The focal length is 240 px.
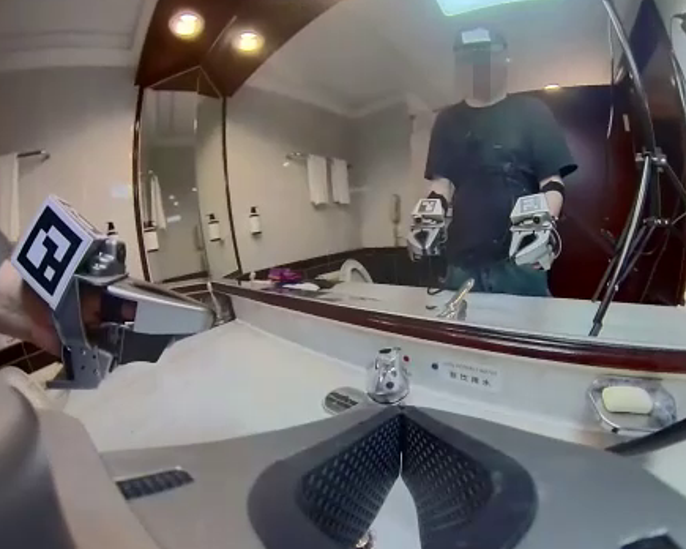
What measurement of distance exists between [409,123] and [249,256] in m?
1.552

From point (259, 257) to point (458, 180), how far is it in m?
1.270

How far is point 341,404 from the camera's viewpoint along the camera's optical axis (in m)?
0.370

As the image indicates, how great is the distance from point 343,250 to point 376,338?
1.689 meters

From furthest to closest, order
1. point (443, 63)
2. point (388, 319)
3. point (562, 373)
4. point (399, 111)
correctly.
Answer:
point (399, 111), point (443, 63), point (388, 319), point (562, 373)

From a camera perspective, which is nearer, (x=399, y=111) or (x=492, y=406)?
(x=492, y=406)

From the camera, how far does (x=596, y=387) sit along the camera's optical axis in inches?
6.13

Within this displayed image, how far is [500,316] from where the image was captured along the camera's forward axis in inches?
22.77

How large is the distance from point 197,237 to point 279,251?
52.8cm

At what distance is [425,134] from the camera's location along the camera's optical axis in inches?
66.86

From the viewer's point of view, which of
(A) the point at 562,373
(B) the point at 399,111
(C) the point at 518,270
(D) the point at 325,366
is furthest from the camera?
(B) the point at 399,111

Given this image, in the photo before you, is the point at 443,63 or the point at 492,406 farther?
the point at 443,63

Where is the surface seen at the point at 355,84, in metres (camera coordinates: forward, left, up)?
(1.636, -0.024, 1.507)

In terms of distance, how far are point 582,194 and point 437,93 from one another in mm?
1433

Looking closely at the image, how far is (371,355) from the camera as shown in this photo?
1.421ft

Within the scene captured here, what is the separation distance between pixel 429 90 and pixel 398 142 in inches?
20.97

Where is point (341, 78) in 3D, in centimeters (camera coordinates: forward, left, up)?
(156.3, 8.9, 149.1)

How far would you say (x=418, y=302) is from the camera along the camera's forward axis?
83.5 cm

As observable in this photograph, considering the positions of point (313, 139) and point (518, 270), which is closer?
point (518, 270)

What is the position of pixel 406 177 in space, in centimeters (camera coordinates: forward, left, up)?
(180.5, -48.2, 79.3)

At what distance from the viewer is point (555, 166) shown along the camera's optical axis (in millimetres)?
532

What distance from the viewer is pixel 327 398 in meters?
0.393

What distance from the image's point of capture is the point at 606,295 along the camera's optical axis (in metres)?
0.241
